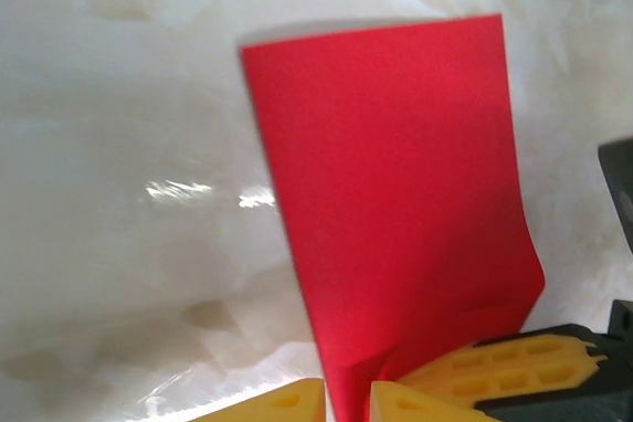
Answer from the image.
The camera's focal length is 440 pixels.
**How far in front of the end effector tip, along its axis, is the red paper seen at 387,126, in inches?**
2.4 in

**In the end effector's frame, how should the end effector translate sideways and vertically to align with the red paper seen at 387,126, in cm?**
1.1 cm to the right / 4.6 cm up

